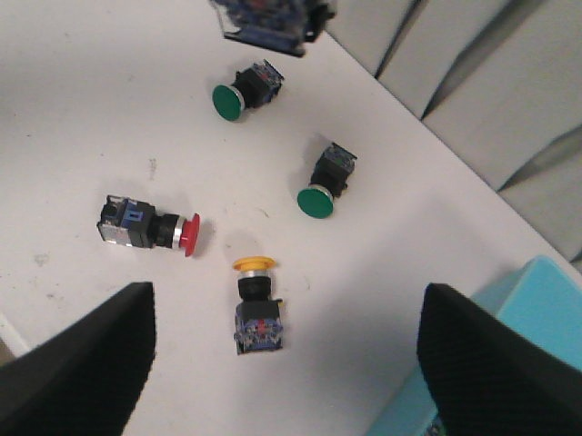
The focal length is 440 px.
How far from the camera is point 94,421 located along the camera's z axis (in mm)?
83

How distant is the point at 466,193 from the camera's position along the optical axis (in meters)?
0.55

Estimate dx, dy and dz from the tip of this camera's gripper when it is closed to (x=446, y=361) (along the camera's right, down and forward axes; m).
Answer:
(0.033, 0.002, -0.017)

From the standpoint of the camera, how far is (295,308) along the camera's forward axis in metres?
0.42

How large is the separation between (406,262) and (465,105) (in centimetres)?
19.0

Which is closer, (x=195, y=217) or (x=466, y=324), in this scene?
(x=466, y=324)

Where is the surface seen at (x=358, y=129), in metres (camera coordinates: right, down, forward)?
(0.078, -0.096, 0.541)

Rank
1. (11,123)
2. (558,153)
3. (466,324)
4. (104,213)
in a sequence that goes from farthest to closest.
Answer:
(558,153) > (11,123) > (104,213) > (466,324)

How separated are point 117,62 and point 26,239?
0.21m

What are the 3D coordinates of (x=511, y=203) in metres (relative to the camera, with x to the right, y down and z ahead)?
(0.267, -0.006, 0.552)

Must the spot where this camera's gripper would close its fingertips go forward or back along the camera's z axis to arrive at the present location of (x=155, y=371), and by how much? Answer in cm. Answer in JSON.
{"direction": "forward", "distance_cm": 24.2}

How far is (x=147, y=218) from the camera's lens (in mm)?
369

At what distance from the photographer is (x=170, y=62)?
0.50 metres

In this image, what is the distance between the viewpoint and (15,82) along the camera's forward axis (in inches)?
17.03

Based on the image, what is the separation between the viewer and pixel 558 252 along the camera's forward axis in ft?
1.79

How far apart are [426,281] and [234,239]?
211 mm

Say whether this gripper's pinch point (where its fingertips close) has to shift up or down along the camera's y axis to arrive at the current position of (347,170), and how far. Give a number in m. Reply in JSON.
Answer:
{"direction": "up", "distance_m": 0.072}

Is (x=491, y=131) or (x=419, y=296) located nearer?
(x=419, y=296)

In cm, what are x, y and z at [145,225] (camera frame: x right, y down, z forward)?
(-12.2, 1.4, 36.6)

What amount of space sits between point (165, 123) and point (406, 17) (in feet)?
0.94

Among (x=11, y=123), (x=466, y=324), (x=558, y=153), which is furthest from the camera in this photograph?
(x=558, y=153)

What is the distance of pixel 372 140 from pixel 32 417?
508 millimetres

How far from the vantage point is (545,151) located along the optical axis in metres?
0.48

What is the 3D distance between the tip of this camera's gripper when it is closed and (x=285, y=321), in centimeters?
30.2

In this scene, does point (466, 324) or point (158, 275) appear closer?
point (466, 324)

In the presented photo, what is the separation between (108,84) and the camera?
0.46 metres

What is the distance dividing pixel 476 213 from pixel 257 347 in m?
0.32
